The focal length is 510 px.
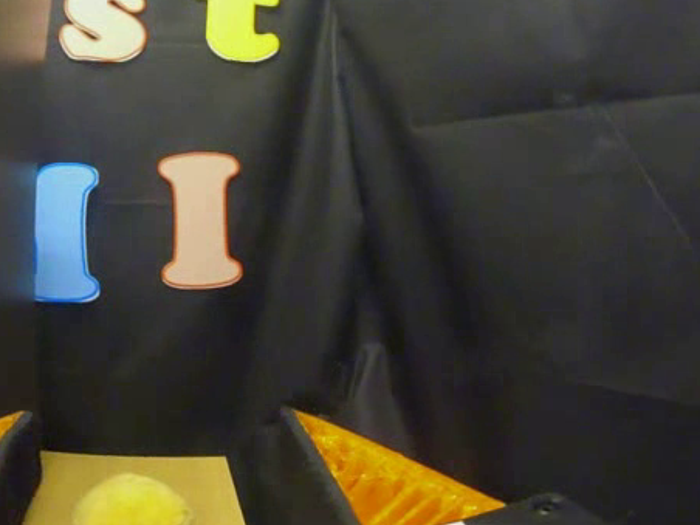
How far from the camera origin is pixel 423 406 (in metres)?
0.853

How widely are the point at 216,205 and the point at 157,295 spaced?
243mm

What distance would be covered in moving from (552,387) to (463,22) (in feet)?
2.115

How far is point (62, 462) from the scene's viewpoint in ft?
2.423

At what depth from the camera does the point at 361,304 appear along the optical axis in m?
1.038

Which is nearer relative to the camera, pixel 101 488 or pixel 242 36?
pixel 101 488

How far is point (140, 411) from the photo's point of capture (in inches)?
37.19

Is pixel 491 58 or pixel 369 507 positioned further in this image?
pixel 491 58

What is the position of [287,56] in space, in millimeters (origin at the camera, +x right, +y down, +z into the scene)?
(-116, -530, 1043)

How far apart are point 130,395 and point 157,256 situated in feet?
1.132

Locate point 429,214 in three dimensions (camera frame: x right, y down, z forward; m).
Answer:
(0.140, -0.088, 0.844)

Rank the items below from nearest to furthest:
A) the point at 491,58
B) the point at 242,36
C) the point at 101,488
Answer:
the point at 101,488
the point at 491,58
the point at 242,36

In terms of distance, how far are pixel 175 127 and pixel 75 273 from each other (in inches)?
15.72

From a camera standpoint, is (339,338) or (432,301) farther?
(339,338)

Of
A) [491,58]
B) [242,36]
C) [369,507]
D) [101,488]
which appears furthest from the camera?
[242,36]

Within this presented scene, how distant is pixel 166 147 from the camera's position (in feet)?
3.042

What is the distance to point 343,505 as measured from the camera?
0.103m

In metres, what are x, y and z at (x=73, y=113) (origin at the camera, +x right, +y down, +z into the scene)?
(-0.537, -0.340, 0.830)

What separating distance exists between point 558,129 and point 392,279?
0.445 metres

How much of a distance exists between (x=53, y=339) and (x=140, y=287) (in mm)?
219

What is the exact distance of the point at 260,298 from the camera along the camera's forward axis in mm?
1035

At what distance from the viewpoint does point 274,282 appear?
3.414 feet

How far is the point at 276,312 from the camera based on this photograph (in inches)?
40.82
